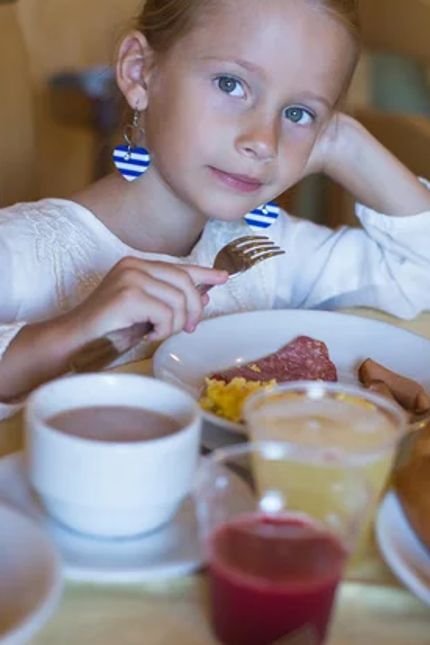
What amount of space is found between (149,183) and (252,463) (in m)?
0.77

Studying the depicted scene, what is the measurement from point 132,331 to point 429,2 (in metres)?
1.60

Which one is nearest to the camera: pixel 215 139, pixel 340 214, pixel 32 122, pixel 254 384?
pixel 254 384

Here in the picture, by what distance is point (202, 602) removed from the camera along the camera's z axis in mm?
769

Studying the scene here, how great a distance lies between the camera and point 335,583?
27.9 inches

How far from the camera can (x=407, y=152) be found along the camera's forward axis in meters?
2.40

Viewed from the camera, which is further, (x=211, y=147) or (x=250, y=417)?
(x=211, y=147)

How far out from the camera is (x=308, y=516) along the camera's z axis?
2.41 feet

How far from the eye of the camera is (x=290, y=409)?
83 centimetres

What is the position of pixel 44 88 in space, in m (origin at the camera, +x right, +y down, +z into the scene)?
(-0.48, -0.65, 3.24)

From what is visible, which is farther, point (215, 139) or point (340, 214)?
point (340, 214)

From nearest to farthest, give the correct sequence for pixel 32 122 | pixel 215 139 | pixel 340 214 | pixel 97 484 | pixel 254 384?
pixel 97 484 < pixel 254 384 < pixel 215 139 < pixel 32 122 < pixel 340 214

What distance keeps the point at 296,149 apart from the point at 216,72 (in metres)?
0.13

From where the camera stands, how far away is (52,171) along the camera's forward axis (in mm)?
3338

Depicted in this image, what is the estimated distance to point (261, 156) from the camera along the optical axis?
1.30 meters

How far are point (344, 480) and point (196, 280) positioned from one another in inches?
16.5

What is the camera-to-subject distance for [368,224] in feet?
5.15

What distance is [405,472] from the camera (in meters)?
0.83

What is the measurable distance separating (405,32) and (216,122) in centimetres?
128

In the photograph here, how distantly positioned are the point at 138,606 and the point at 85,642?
0.16ft

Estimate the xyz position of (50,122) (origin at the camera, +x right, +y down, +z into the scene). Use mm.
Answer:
(-467, -570, 3308)

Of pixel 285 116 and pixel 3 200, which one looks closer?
pixel 285 116

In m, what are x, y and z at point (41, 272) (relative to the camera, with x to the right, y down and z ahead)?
(-0.20, -0.06, 1.33)
